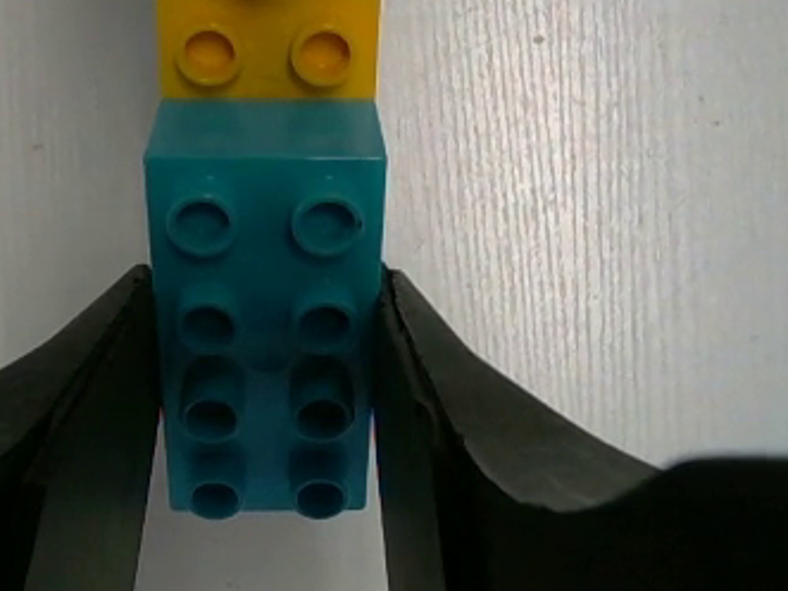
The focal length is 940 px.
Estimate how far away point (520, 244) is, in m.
0.284
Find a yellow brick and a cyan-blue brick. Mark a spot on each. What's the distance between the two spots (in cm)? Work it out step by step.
Yellow brick: at (296, 32), depth ≈ 13.2 cm
Cyan-blue brick: at (265, 191), depth ≈ 12.3 cm
Offset across the image ≈ 2.3 cm
Depth offset = 13.2 - 12.3 = 0.9 cm
Distance = sqrt(offset across the image^2 + depth offset^2) = sqrt(2.3^2 + 0.9^2) = 2.5 cm
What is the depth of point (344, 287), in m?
0.129
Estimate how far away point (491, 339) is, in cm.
28.5
